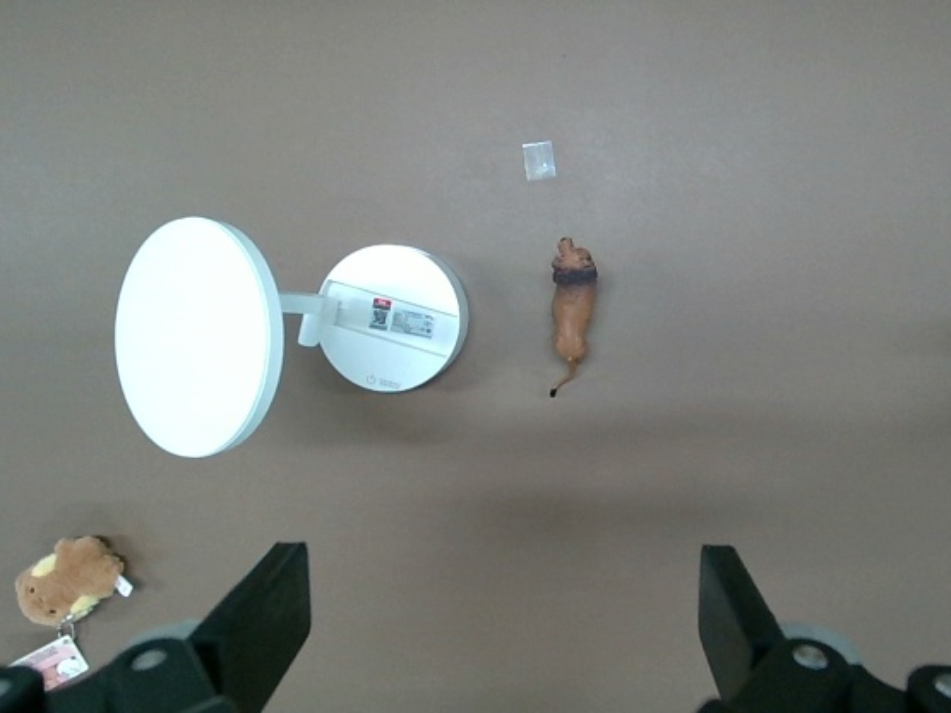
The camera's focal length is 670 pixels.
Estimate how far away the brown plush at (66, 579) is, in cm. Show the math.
Physical span ≈ 5.8 cm
Edge pixels: (46, 556), (90, 608)
Span in the image = √((90 − 46)² + (608 − 556)²) = 68 px
Distance from the camera = focal length × physical span ÷ span in the image = 670 × 5.8 ÷ 68 = 57.1 cm
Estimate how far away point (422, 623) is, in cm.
57.2
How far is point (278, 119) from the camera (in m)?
0.557
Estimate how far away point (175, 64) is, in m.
0.560
